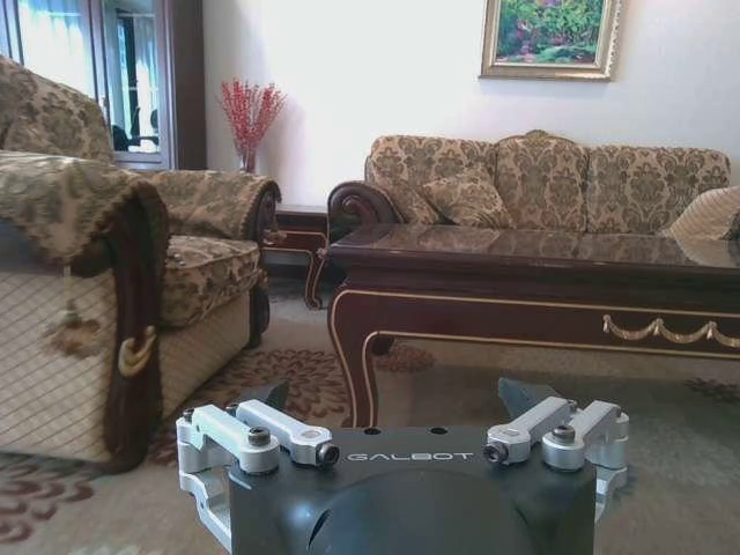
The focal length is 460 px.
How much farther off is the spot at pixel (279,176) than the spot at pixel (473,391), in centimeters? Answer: about 156 centimetres
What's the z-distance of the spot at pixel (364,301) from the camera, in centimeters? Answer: about 106 centimetres
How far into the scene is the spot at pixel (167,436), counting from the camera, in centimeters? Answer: about 116 centimetres
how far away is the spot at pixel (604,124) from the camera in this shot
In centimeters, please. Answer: about 287 centimetres
